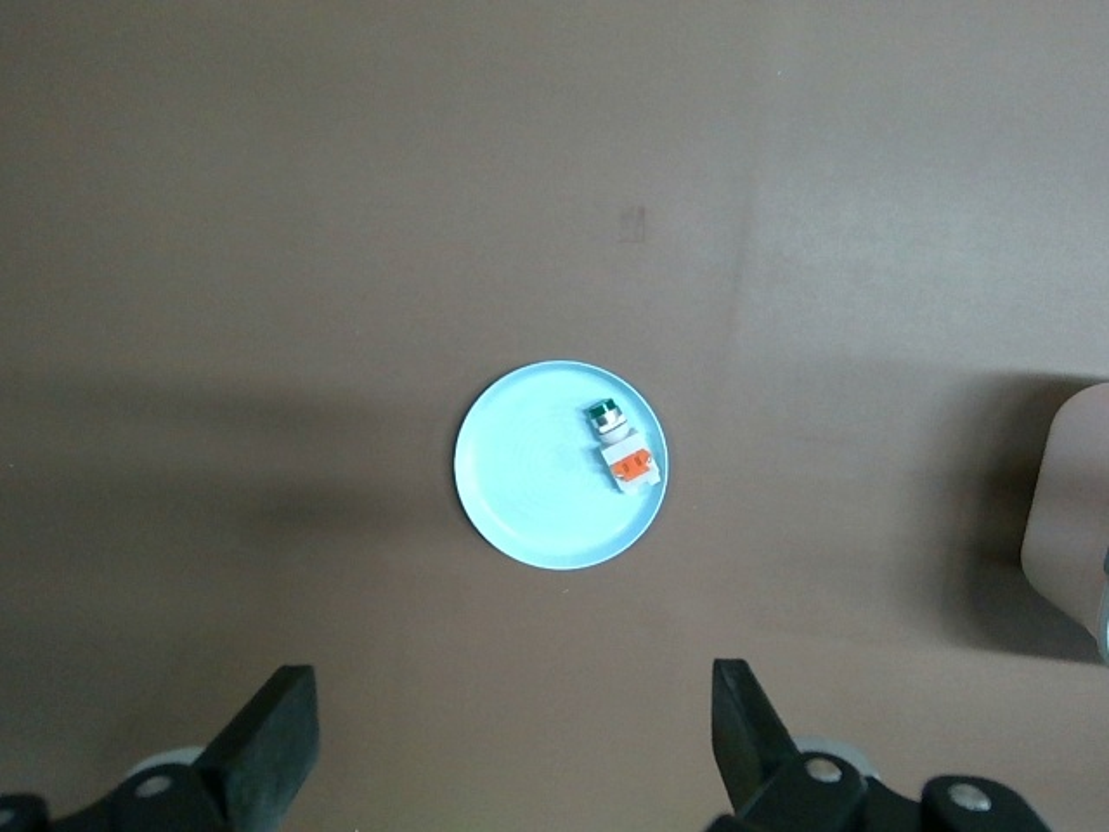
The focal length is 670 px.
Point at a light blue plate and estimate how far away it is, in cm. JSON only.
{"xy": [541, 494], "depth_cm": 59.8}
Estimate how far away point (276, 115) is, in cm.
55.4
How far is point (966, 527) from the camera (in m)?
0.59
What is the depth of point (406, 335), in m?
0.58
